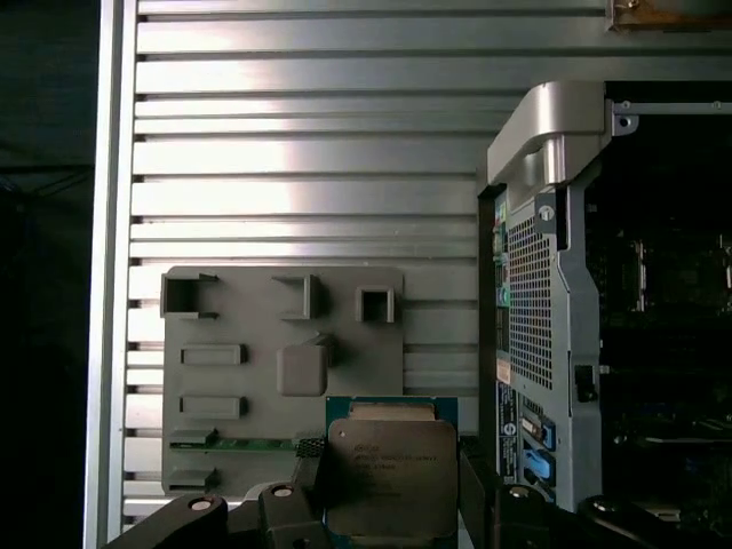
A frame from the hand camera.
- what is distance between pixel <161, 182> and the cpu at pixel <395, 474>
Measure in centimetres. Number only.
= 39
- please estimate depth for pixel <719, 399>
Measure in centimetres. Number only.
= 39
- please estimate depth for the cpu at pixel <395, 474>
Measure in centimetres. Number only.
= 15
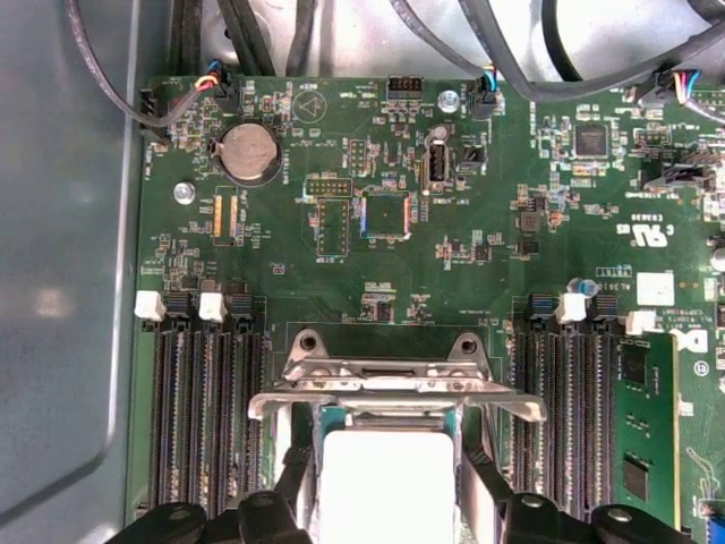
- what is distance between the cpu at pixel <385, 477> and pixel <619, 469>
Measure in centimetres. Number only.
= 8
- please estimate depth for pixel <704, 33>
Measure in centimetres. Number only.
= 15
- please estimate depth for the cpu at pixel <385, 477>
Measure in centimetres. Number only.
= 15
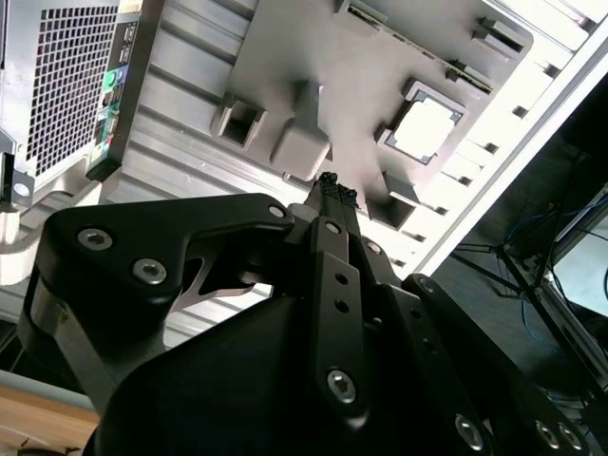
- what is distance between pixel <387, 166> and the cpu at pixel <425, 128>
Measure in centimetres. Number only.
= 5
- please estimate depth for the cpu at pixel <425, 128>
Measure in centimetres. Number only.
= 34
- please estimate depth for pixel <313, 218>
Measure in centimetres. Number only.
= 14
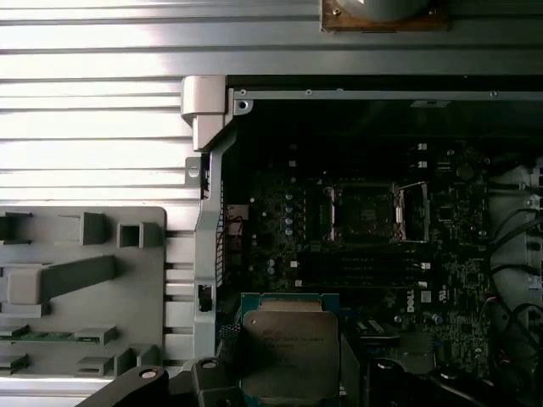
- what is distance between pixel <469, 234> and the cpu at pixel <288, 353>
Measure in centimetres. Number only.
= 33
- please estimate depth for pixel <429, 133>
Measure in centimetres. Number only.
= 39
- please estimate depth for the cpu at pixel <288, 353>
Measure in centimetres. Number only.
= 15
